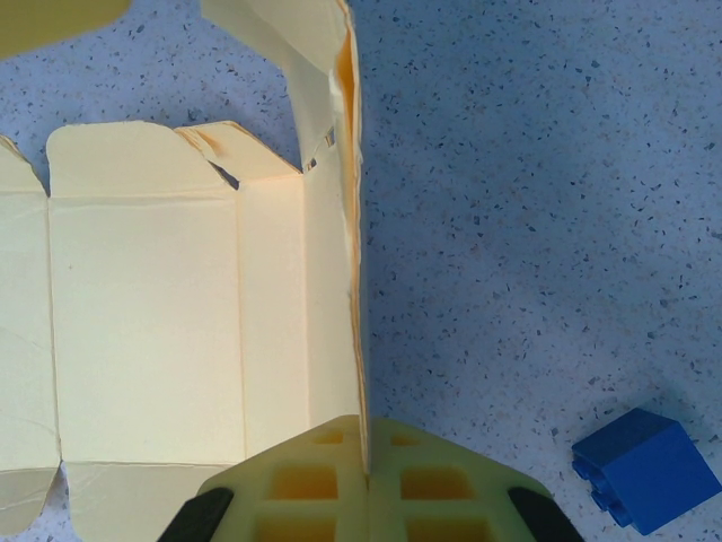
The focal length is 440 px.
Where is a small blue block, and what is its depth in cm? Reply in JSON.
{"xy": [645, 469], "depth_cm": 18.2}
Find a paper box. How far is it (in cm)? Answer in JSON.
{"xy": [182, 309], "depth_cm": 22.3}
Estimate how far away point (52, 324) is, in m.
0.226
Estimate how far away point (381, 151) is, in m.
0.237
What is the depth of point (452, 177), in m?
0.233
